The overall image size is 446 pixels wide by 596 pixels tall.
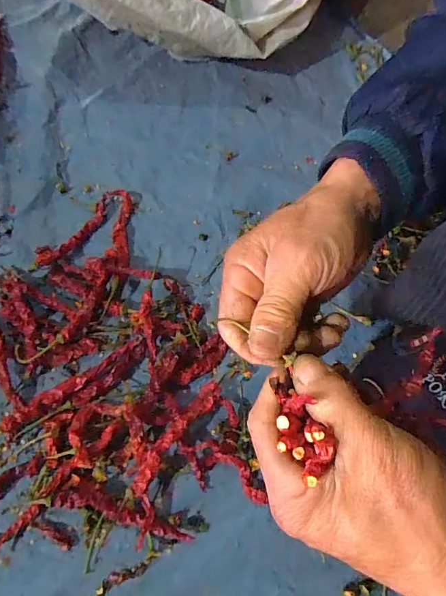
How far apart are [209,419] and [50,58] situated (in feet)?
1.843

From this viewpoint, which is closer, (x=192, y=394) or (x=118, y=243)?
(x=192, y=394)

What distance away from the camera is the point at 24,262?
17.05 inches

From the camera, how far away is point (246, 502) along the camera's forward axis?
342 mm

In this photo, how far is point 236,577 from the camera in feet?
1.055

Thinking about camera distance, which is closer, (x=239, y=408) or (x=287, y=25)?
(x=239, y=408)

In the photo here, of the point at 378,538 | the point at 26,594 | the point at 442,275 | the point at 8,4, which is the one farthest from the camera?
the point at 8,4

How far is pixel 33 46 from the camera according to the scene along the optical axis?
1.962 ft

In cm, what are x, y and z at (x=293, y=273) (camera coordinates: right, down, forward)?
(4.0, -1.4, 22.2)

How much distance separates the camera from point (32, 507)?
33.1 cm

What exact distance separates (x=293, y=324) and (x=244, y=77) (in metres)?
0.497

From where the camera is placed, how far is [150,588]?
31.7 centimetres

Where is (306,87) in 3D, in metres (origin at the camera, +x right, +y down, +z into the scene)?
(0.123, -0.312, 0.586)

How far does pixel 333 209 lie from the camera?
23.5cm

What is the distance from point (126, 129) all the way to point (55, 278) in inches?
9.47

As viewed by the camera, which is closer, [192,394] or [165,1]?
[192,394]

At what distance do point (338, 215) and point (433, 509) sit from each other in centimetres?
15.5

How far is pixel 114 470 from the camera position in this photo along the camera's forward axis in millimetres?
352

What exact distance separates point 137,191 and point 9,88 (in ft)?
0.824

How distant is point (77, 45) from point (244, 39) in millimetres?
263

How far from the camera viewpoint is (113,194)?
1.564 ft

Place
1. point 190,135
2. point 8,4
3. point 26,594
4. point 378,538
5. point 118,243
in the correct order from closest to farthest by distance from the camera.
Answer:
point 378,538, point 26,594, point 118,243, point 190,135, point 8,4

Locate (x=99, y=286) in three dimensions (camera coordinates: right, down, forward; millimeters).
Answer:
(-125, -11, 402)
